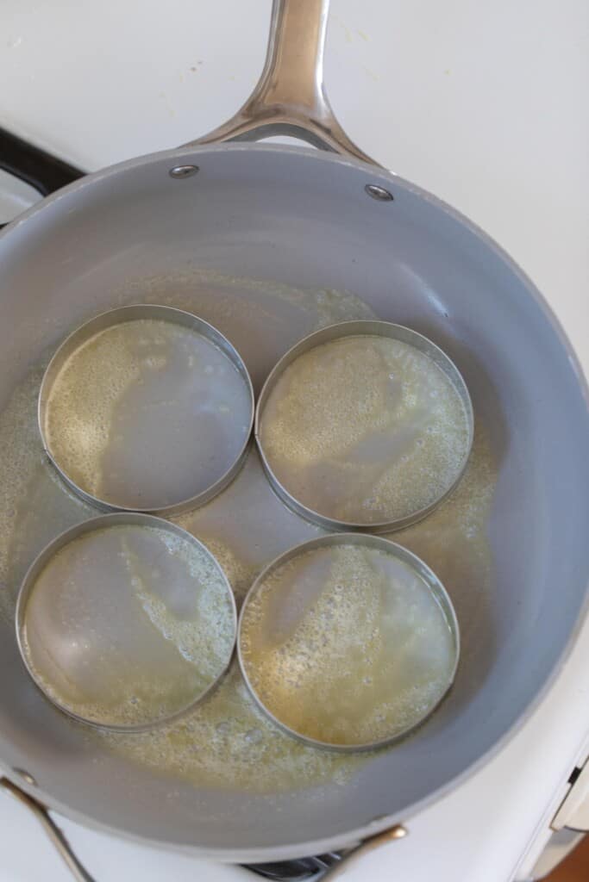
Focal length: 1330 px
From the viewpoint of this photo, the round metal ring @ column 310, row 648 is 57.8 cm away.
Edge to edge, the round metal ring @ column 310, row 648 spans 9.6 cm.
